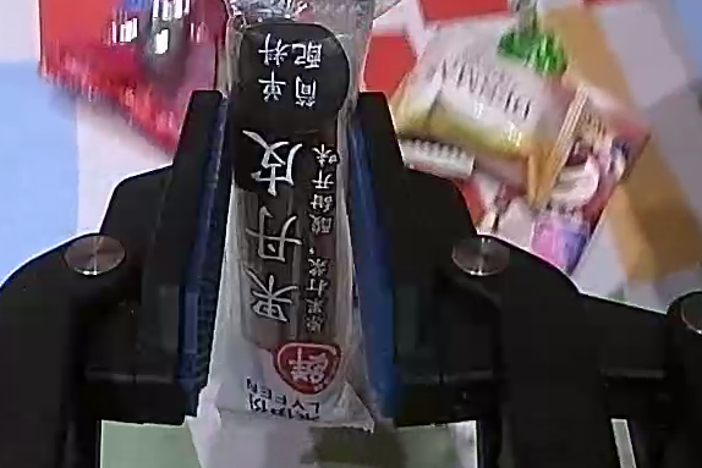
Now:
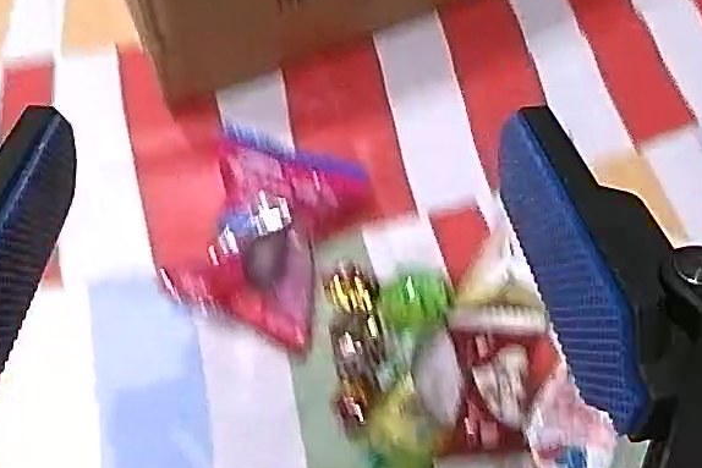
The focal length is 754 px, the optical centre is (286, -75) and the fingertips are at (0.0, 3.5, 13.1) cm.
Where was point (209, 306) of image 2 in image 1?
[95, 98]
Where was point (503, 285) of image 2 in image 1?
[427, 115]
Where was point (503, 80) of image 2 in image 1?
out of view
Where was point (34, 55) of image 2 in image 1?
out of view
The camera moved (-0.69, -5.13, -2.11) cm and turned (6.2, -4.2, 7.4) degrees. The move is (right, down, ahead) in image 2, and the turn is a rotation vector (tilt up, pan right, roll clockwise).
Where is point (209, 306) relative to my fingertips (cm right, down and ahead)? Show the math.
In image 1: (95, 98)
Lens distortion: too large to triangulate
Depth by eye ≈ 23.9 cm
Right of the camera ≈ -2.7 cm
Down from the camera ≈ 13.3 cm
Offset = (right, down, depth) − fingertips = (-2.7, 13.3, 23.9) − (0.0, 3.5, 13.1) = (-2.7, 9.8, 10.8) cm
Between the fingers? no
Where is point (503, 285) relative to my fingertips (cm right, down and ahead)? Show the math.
In image 1: (427, 115)
Lens distortion: too large to triangulate
Depth by eye ≈ 22.7 cm
Right of the camera ≈ 7.4 cm
Down from the camera ≈ 12.2 cm
Offset = (right, down, depth) − fingertips = (7.4, 12.2, 22.7) − (0.0, 3.5, 13.1) = (7.4, 8.7, 9.6) cm
Between the fingers? no
